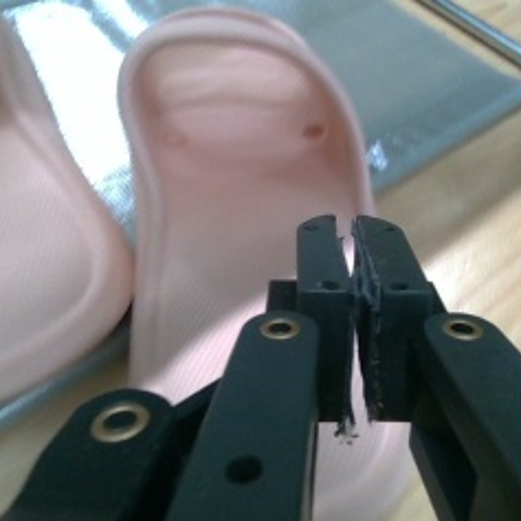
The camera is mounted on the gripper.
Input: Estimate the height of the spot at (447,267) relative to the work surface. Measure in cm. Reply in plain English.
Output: Relative to the work surface, the height of the spot at (447,267) is 0.0 cm.
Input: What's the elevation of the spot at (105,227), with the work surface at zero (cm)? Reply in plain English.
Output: The spot at (105,227) is 2.6 cm above the work surface.
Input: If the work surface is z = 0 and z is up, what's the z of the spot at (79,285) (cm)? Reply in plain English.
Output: The spot at (79,285) is 2.9 cm above the work surface.
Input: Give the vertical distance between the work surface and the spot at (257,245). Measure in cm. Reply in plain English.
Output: The spot at (257,245) is 2.8 cm above the work surface.
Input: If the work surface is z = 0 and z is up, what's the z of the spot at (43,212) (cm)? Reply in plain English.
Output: Measured up from the work surface, the spot at (43,212) is at 2.9 cm.
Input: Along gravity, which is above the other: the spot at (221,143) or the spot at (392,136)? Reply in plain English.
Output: The one that's higher is the spot at (221,143).
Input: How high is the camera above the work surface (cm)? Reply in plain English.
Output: The lens's height over the work surface is 17.8 cm.
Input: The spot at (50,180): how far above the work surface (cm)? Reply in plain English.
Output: Measured up from the work surface, the spot at (50,180) is at 2.8 cm.
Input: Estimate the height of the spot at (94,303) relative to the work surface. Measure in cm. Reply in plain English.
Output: The spot at (94,303) is 2.6 cm above the work surface.
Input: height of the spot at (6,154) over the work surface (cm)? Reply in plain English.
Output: The spot at (6,154) is 2.8 cm above the work surface.
